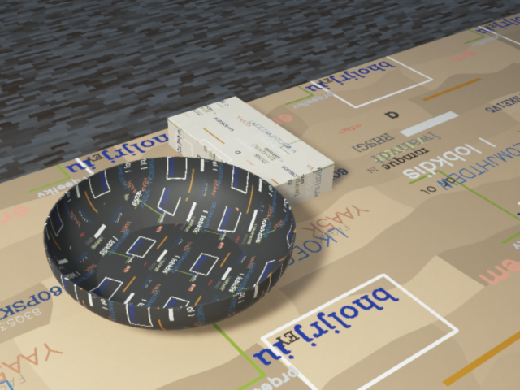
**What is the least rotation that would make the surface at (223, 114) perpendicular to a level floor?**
90 deg

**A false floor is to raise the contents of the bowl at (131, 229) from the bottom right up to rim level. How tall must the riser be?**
1.9 in

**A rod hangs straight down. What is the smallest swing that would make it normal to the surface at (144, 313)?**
87 deg

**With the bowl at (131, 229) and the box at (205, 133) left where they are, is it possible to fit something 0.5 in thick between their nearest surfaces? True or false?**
False

